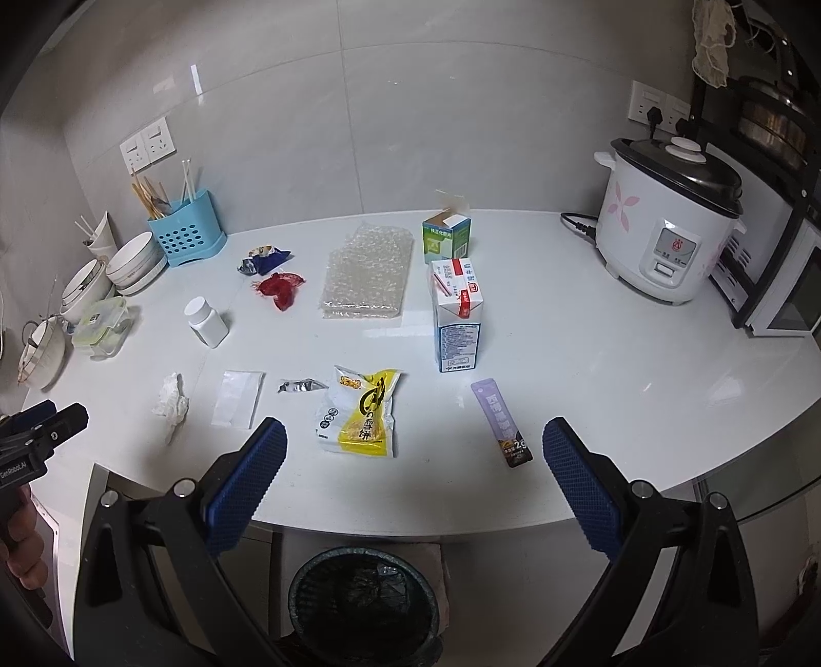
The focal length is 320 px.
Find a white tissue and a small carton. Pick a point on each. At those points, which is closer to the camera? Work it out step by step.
White tissue: pixel (172, 406), depth ≈ 32.9 cm
Small carton: pixel (457, 299), depth ≈ 27.4 cm
Comparison: 27.4 < 32.9
Closer to the camera: small carton
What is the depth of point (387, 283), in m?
0.427
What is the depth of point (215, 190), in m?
0.517
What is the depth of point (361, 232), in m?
0.494
